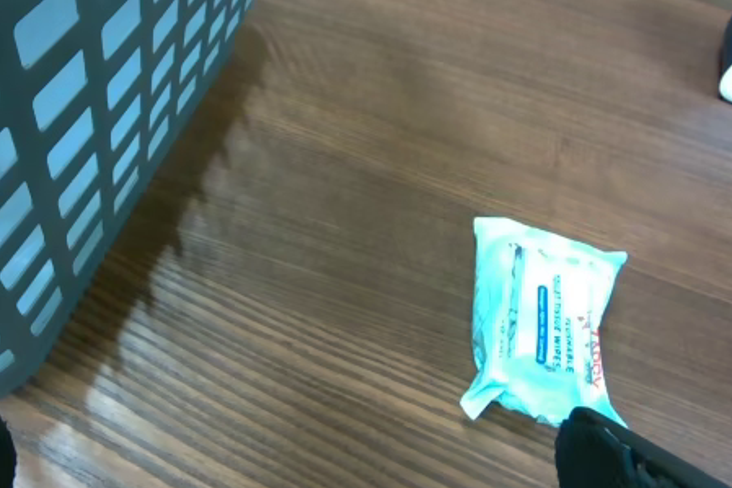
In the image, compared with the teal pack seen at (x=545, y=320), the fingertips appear lower.
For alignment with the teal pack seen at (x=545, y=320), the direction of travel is right.
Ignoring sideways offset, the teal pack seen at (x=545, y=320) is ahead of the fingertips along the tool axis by 146 millimetres.
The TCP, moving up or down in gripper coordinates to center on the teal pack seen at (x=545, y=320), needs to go 71 millimetres down.
